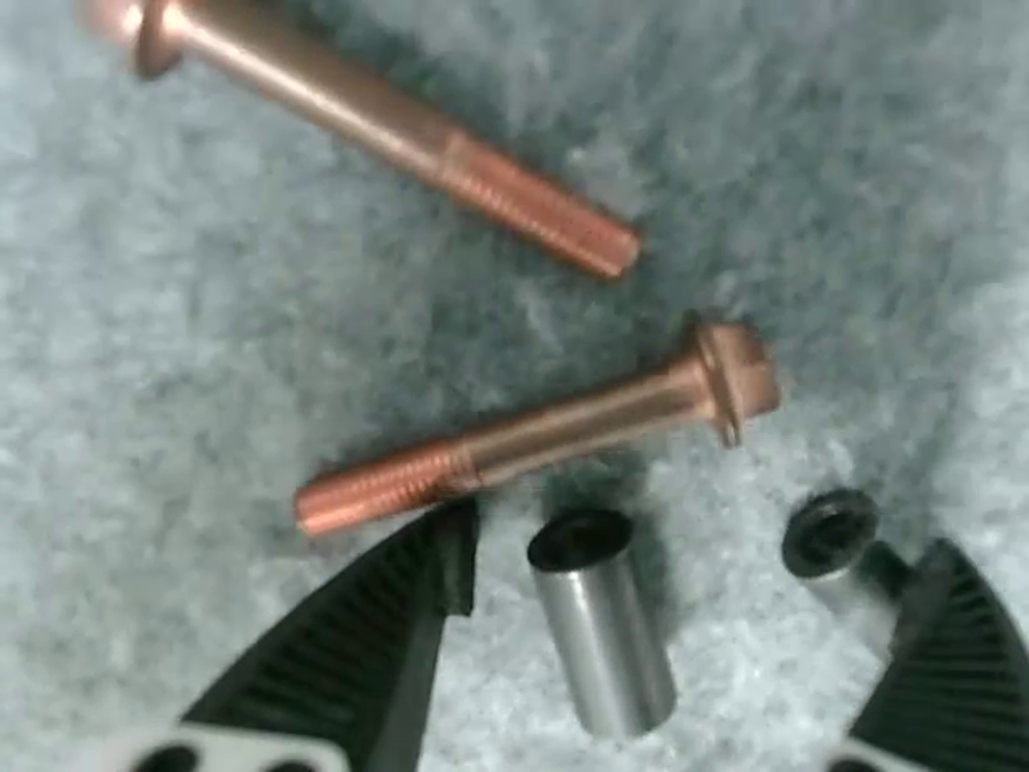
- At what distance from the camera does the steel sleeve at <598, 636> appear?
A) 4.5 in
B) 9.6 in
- A
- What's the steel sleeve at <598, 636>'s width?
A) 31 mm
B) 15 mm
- B
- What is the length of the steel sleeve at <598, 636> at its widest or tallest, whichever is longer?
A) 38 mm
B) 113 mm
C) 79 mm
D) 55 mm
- A
